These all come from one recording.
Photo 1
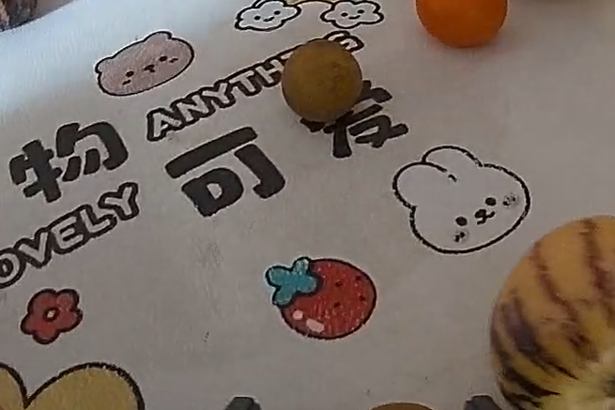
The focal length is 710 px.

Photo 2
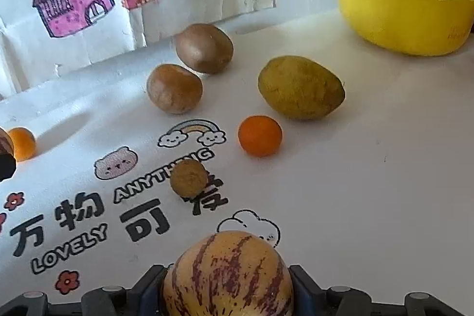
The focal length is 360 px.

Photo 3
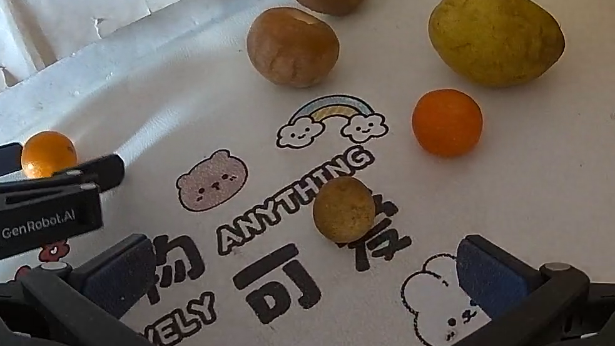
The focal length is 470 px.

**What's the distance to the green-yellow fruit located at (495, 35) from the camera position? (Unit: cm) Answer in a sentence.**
The z-distance from the camera to the green-yellow fruit located at (495, 35) is 21.3cm.

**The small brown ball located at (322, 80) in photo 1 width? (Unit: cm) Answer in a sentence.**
Width-wise, the small brown ball located at (322, 80) in photo 1 comes in at 2.7cm.

